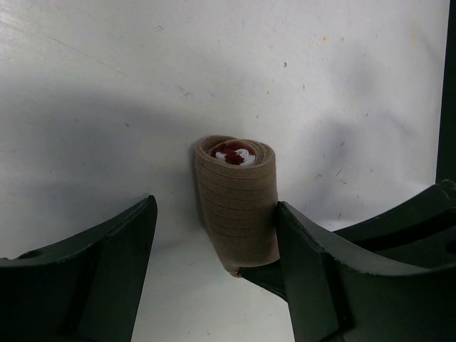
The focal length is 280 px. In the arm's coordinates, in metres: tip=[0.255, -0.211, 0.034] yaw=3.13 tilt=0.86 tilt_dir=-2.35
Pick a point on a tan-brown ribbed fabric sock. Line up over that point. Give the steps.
Tan-brown ribbed fabric sock: pixel (238, 195)
Spot straight below the gripper: (215, 205)
Gap right in the image ≈ 0.004 m
Gap up in the image ≈ 0.009 m
Image right, in the arm's axes = (cos(yaw), sin(yaw)) = (cos(3.13), sin(3.13)) = (-1.000, 0.012)
Image up, in the arm's axes = (-sin(yaw), cos(yaw)) = (-0.012, -1.000)
Move = gap right * image right + gap up * image up = 0.004 * (-1.000, 0.012) + 0.009 * (-0.012, -1.000) = (-0.004, -0.009) m
Target = tip + move = (0.255, -0.211) + (-0.004, -0.009) = (0.251, -0.220) m
Distance to move = sqrt((-0.004)^2 + (-0.009)^2) = 0.010 m
Already lined up (within 0.02 m)? 0.010 < 0.02, so yes
